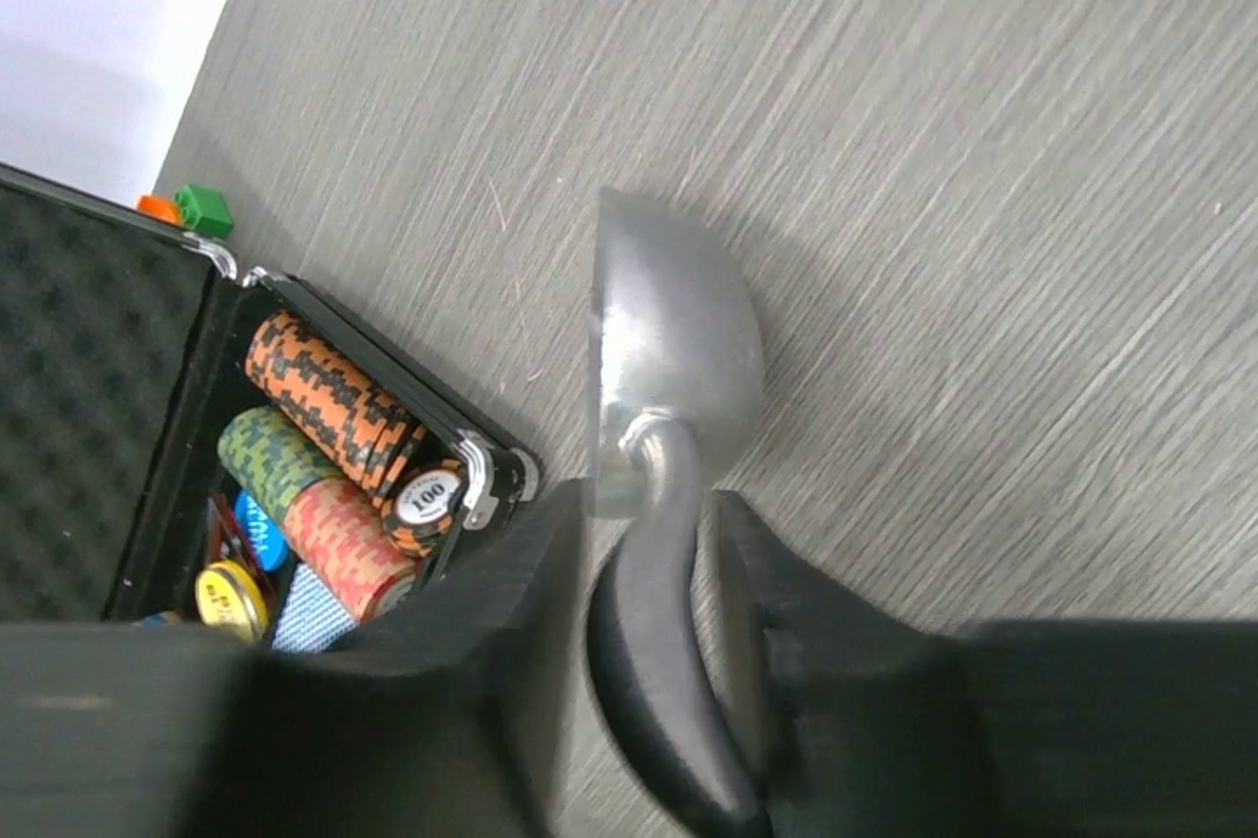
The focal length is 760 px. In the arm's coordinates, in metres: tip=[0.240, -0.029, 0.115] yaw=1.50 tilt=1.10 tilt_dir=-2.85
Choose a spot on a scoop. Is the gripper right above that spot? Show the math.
Scoop: at (677, 336)
Spot straight below the gripper: (846, 504)
Gap right in the picture ≈ -0.009 m
Gap up in the picture ≈ 0.039 m
Picture right, in the arm's axes = (cos(yaw), sin(yaw)) = (cos(1.50), sin(1.50)) = (0.071, 0.997)
Picture up, in the arm's axes = (-sin(yaw), cos(yaw)) = (-0.997, 0.071)
Move = gap right × picture right + gap up × picture up = -0.009 × (0.071, 0.997) + 0.039 × (-0.997, 0.071) = (-0.040, -0.006) m
New position = tip + move = (0.240, -0.029) + (-0.040, -0.006) = (0.200, -0.035) m
Distance to move = √((-0.040)² + (-0.006)²) = 0.040 m
Lined up (within 0.02 m)? 0.040 ≥ 0.02, so no
